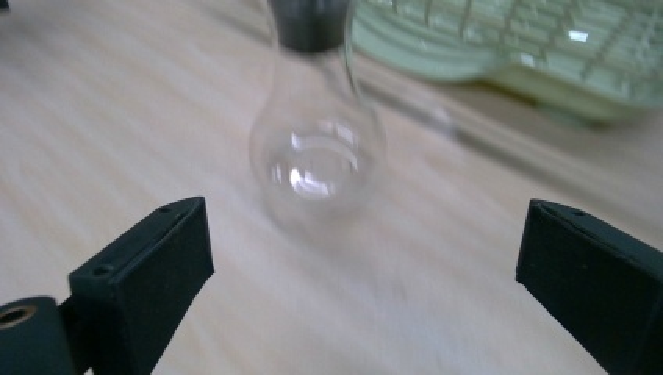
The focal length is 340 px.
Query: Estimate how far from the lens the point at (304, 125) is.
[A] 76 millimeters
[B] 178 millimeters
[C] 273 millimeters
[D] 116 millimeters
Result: [C] 273 millimeters
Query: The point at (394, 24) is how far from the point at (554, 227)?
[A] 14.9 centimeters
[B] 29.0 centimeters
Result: [B] 29.0 centimeters
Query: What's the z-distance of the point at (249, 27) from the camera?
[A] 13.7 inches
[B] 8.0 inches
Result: [A] 13.7 inches
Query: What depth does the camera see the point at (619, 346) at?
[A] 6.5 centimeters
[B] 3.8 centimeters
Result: [A] 6.5 centimeters
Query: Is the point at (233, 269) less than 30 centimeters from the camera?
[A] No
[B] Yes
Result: [B] Yes
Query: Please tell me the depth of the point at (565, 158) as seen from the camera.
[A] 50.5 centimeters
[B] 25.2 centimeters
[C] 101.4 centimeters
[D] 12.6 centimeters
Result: [B] 25.2 centimeters
